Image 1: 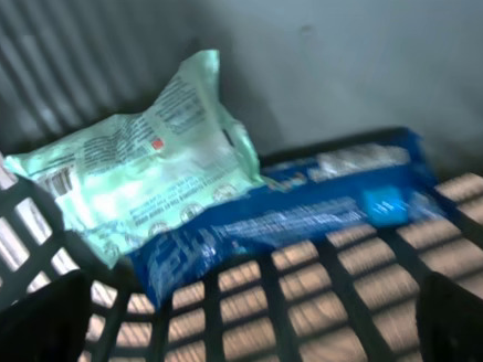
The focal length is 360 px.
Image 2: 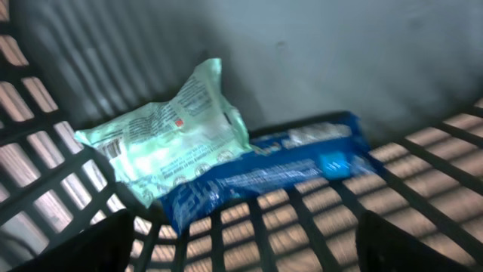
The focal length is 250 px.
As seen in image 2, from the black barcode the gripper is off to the right.
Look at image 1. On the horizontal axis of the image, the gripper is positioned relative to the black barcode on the right.
